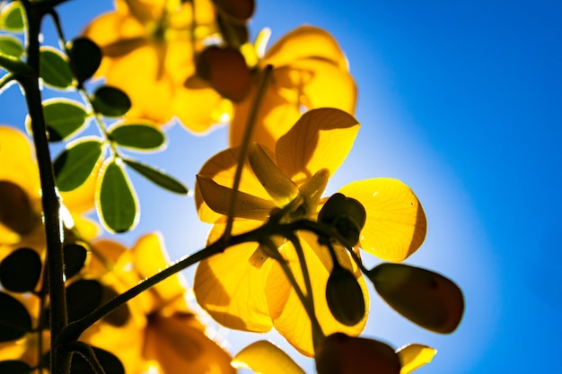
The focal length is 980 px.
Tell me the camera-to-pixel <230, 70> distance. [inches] 7.1
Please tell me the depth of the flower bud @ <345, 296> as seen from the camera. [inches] 5.0
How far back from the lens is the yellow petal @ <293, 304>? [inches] 5.7
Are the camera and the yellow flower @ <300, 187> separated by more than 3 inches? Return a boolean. true
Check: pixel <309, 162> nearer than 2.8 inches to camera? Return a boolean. false
